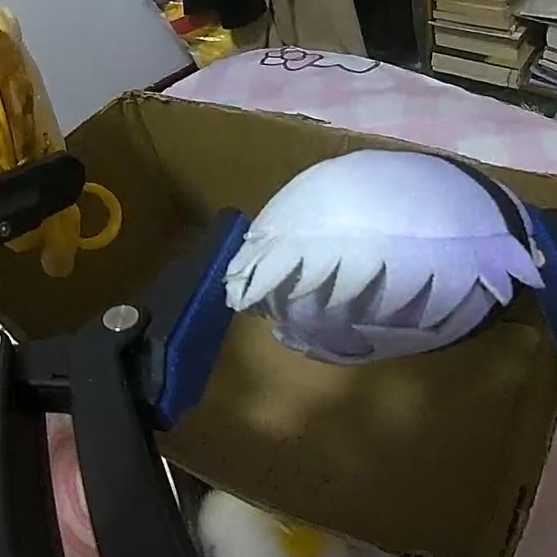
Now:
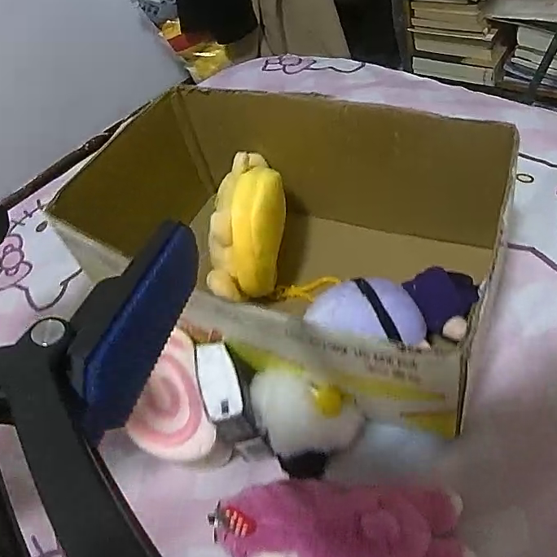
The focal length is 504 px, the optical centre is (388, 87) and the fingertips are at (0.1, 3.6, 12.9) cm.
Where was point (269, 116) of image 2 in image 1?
[245, 138]
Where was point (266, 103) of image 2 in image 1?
[241, 122]
